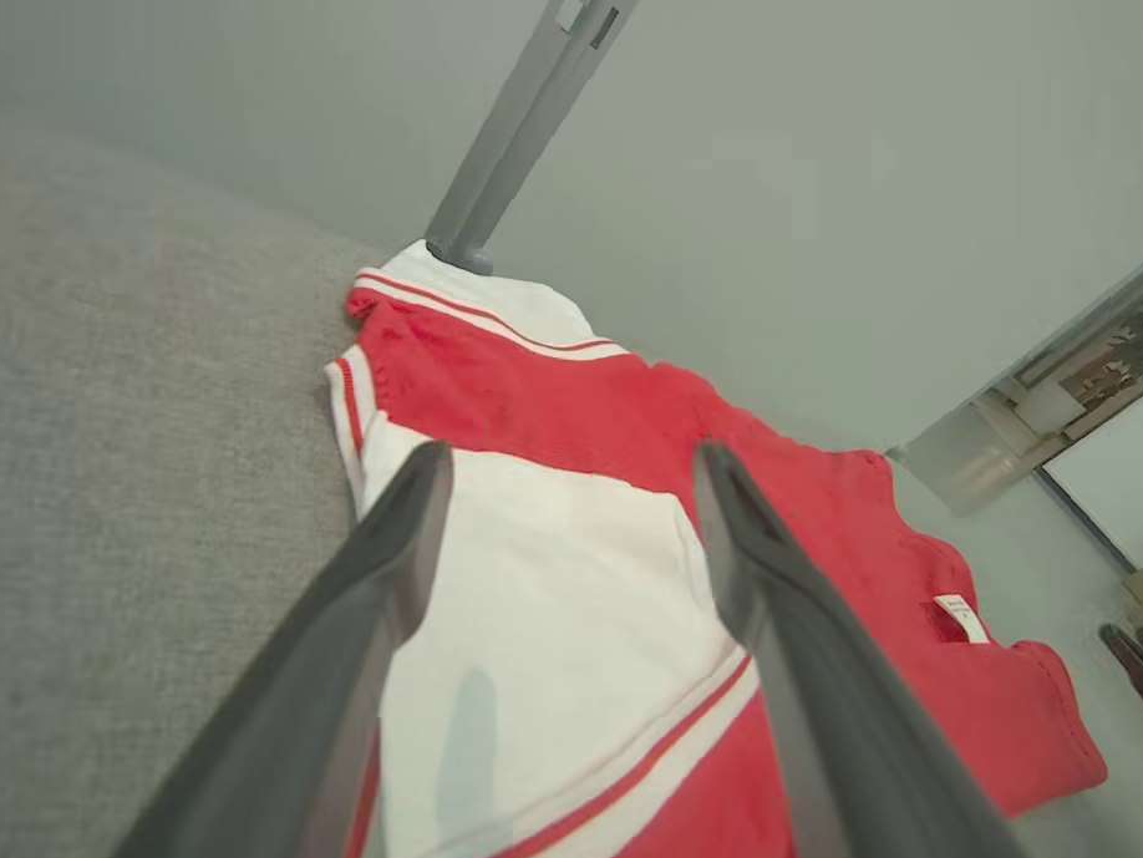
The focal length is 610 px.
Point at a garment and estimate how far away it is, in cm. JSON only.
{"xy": [583, 773], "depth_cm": 15.0}
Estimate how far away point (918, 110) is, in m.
0.654
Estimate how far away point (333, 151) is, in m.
0.537
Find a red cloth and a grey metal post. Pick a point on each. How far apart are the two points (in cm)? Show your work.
Red cloth: pixel (610, 415), depth ≈ 28.6 cm
Grey metal post: pixel (572, 39), depth ≈ 52.5 cm
Offset across the image ≈ 33.3 cm
Depth offset = 52.5 − 28.6 = 23.9 cm
Total distance = √(offset across the image² + depth offset²) = √(33.3² + 23.9²) = 41.0 cm
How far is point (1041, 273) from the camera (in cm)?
90.2
